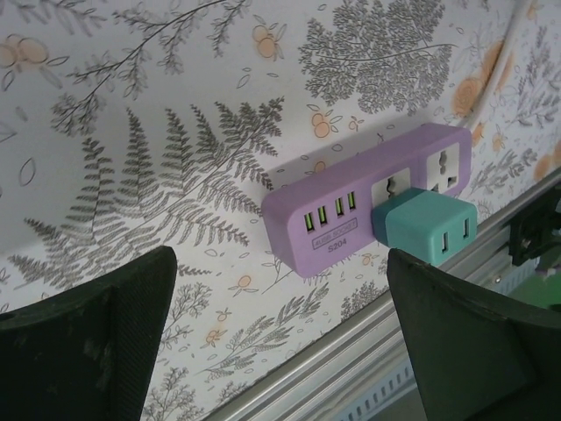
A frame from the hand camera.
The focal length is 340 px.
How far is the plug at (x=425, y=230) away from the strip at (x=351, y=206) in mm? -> It comes to 46 mm.
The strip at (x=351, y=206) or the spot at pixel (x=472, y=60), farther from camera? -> The spot at pixel (x=472, y=60), it's more distant.
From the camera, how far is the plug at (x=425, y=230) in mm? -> I'd estimate 183 mm.
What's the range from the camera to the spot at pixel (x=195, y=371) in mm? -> I'd say 229 mm.
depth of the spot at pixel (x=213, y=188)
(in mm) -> I'd estimate 193 mm.
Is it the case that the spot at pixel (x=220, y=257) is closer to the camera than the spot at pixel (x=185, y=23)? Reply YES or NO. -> NO.
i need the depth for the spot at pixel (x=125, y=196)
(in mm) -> Roughly 172 mm from the viewpoint.
